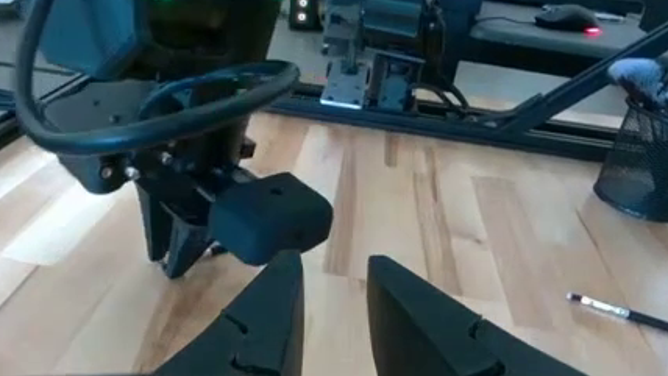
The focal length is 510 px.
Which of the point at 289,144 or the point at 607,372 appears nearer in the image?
the point at 607,372

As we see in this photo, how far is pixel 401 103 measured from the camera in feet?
1.979

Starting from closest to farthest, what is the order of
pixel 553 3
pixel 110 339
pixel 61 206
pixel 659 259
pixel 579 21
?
pixel 110 339
pixel 61 206
pixel 659 259
pixel 579 21
pixel 553 3

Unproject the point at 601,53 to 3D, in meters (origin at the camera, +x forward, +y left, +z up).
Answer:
(0.847, -0.430, 0.217)

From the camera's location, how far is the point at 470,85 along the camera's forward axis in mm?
928

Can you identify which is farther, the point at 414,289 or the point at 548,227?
the point at 548,227

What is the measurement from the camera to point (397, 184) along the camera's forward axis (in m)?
0.495

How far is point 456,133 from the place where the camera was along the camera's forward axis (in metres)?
0.603

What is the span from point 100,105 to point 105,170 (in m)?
0.044

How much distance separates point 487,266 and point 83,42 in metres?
0.322

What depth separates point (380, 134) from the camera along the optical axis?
59.2cm

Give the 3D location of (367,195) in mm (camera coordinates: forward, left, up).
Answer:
(469, -30, -7)

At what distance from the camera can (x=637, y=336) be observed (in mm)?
352

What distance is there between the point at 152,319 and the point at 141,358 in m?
0.031

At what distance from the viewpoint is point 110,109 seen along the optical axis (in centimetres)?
25.0

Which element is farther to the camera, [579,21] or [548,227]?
[579,21]

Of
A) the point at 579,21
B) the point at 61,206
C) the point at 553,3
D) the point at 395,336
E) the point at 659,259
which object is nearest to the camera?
the point at 395,336

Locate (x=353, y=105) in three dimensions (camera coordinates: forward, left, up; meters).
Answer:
(0.605, -0.022, 0.098)

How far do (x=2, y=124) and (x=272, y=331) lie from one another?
503 mm

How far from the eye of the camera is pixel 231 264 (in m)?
0.358

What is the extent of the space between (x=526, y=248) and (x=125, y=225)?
0.322m

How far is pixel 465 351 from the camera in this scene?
67 millimetres
